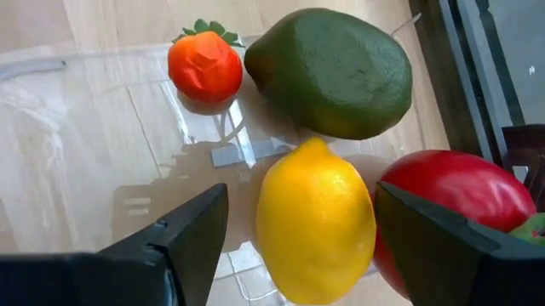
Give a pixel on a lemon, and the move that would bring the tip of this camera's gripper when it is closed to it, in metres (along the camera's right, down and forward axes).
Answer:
[315, 222], offset (0.005, 0.006, -0.011)

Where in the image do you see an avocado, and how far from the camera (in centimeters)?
(331, 72), 10.9 centimeters

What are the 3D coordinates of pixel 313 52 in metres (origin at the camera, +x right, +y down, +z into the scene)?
(0.017, -0.041, 0.109)

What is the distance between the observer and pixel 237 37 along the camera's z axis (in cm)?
12.9

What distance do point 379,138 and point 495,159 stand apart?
6.8 centimetres

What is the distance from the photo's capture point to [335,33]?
111 millimetres

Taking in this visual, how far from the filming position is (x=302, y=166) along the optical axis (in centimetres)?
10.8

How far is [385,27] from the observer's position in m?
0.17

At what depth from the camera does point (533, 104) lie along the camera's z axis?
17.8 centimetres

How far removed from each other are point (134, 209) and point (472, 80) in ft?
0.66

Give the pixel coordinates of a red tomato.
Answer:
(464,208)

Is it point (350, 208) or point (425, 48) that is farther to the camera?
point (425, 48)

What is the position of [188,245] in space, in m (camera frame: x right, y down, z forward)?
(-0.021, 0.024, 0.071)

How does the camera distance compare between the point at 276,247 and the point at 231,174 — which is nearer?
the point at 276,247

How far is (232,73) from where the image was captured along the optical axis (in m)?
0.12

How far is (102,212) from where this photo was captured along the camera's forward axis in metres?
0.13

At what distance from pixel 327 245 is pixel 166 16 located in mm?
136

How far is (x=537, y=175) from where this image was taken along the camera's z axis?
0.17 metres

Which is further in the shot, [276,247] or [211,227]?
[276,247]

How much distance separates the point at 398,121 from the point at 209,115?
9.1 cm
